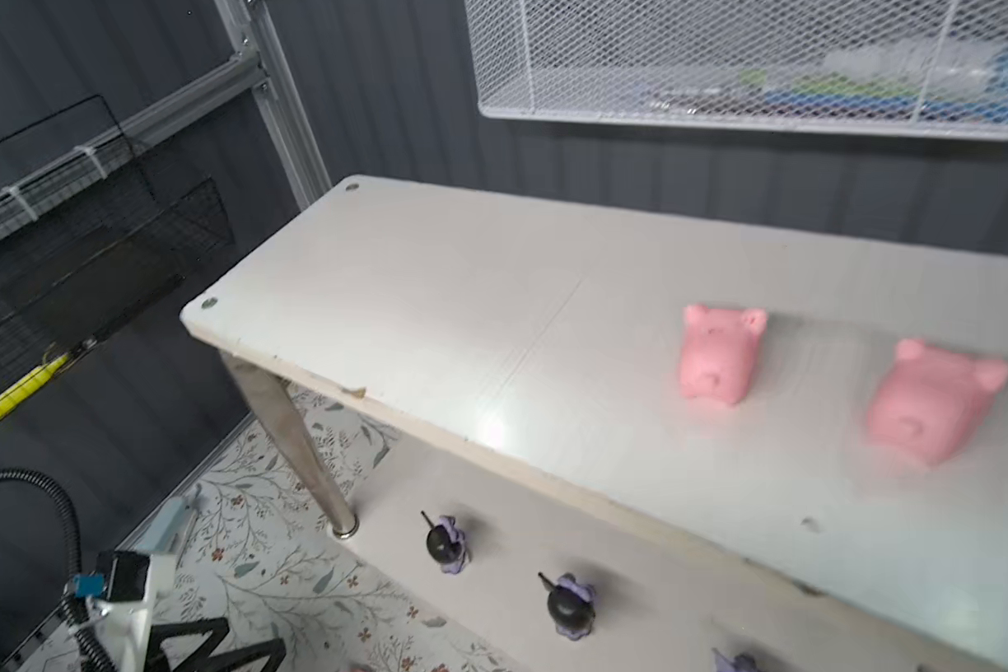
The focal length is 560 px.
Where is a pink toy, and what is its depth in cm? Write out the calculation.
Position in the image: (940, 386)
Edge pixels: (911, 456), (956, 353)
Span in pixels = sqrt((956 - 911)^2 + (456 - 353)^2) = 112 px
Physical span ≈ 3.8 cm
Distance = focal length * physical span / span in pixels = 560 * 3.8 / 112 = 19.0 cm
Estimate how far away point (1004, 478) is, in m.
0.193
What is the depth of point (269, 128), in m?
0.826
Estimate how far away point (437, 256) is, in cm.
37.4
